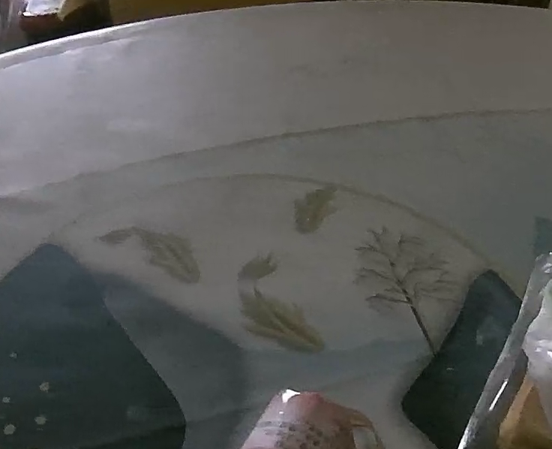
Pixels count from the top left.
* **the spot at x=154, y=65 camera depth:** 35.1 cm
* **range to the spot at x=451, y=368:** 19.2 cm
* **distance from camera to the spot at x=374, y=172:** 27.2 cm
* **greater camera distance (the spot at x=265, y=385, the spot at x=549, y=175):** The spot at x=549, y=175
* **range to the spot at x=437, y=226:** 24.6 cm
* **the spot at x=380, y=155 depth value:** 28.3 cm
